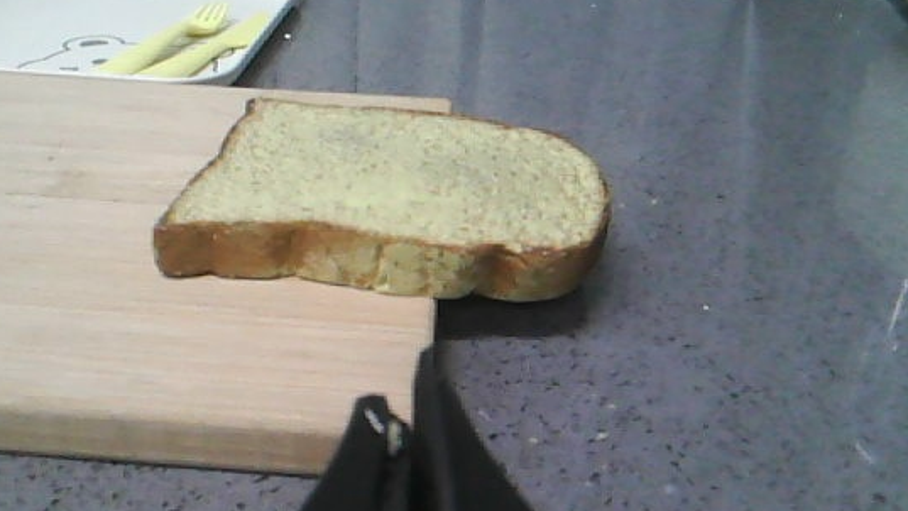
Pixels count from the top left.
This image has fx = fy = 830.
Left/right direction to push the bread to the wooden cutting board @ [22, 324]: left.
In image terms, the vertical direction the bread must move to reach the wooden cutting board @ [22, 324] is down.
